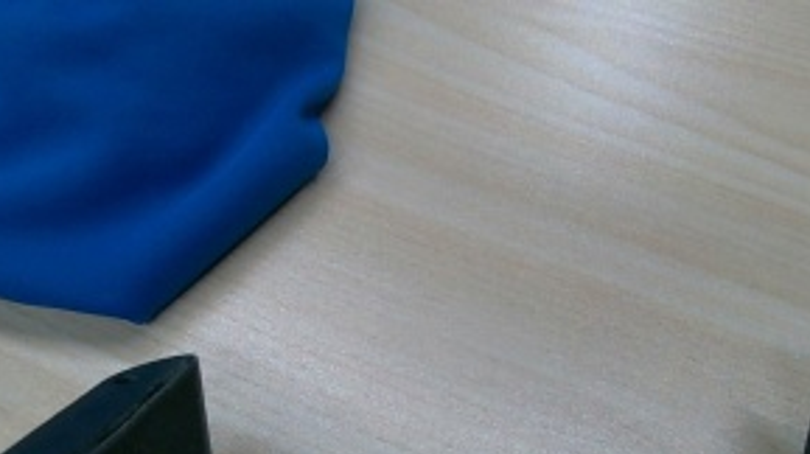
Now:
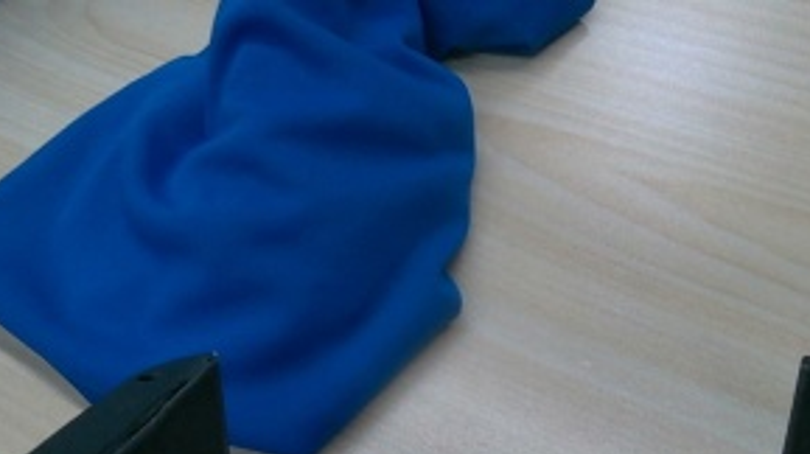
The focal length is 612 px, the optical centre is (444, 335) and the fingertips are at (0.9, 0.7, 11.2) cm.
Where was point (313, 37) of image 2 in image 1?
out of view
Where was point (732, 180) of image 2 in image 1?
[672, 34]
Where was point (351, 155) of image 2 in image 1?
out of view
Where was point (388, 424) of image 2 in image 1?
[240, 285]
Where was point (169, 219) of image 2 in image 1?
out of view
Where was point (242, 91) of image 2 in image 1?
out of view
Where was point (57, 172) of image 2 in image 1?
out of view
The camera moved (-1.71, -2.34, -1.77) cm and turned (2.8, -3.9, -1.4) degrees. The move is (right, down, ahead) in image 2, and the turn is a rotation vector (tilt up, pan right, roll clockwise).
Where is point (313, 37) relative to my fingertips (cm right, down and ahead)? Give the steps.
Same point in image 1: out of view, so can't triangulate
Depth by eye ≈ 13.7 cm
Right of the camera = (x - centre x) × depth / focal length = (313 - 444) × 13.7 / 612 = -2.9 cm
Down from the camera = (y - centre y) × depth / focal length = (37 - 335) × 13.7 / 612 = -6.7 cm
From the fingertips = (right, down, depth) - fingertips = (-2.9, -6.7, 13.7) - (0.9, 0.7, 11.2) = (-3.8, -7.4, 2.5) cm
Between the fingers? no
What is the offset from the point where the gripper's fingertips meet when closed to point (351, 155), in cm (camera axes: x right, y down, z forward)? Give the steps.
Same point in image 1: out of view, so can't triangulate
Depth by eye ≈ 13.4 cm
Right of the camera = (x - centre x) × depth / focal length = (351 - 444) × 13.4 / 612 = -2.0 cm
Down from the camera = (y - centre y) × depth / focal length = (155 - 335) × 13.4 / 612 = -3.9 cm
From the fingertips = (right, down, depth) - fingertips = (-2.0, -3.9, 13.4) - (0.9, 0.7, 11.2) = (-2.9, -4.6, 2.2) cm
Between the fingers? no
